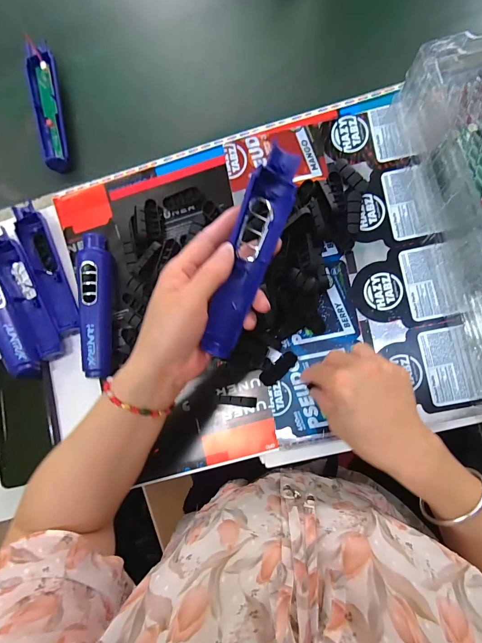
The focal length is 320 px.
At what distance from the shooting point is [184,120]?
53.7cm

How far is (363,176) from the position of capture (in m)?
0.396

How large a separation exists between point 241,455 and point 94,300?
251 millimetres

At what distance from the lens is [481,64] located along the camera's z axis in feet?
1.135

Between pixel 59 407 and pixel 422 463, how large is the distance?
16.24 inches

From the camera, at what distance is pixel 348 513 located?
23.6cm

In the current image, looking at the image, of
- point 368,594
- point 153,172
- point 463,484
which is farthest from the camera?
point 153,172

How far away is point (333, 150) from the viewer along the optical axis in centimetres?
41.1

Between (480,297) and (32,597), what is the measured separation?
1.533 feet

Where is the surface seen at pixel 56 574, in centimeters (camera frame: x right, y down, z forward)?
(-14.2, 20.1, 24.4)

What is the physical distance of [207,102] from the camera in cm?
53.8

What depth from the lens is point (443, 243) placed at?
34.9 centimetres

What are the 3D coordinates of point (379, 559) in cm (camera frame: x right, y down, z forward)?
(9.8, 16.8, 19.4)

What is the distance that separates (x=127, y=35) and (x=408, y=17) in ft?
1.364

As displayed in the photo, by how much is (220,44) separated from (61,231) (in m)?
0.358

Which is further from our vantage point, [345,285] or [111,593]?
[345,285]

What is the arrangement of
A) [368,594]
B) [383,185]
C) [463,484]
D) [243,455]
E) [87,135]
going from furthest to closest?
[87,135] → [383,185] → [243,455] → [463,484] → [368,594]

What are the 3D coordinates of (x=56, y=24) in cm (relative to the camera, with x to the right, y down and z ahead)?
(-24.1, -39.1, 54.5)

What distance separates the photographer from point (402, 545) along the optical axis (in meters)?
0.203

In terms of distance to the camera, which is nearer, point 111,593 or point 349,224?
point 111,593

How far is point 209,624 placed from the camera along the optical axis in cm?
17.5

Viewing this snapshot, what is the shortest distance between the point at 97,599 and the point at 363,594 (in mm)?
210

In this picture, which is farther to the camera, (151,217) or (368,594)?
(151,217)
